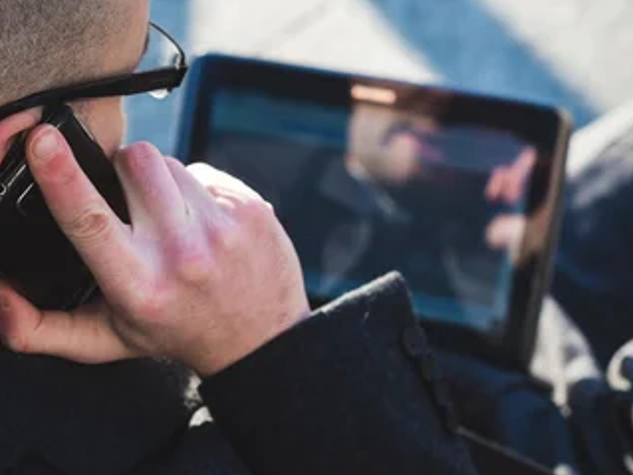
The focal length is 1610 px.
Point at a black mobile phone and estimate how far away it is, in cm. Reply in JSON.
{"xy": [32, 223], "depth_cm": 72.6}
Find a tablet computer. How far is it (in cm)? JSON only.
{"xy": [395, 187], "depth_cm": 104.1}
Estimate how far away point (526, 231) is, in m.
0.992
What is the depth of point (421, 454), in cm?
80.1
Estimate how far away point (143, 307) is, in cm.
73.8
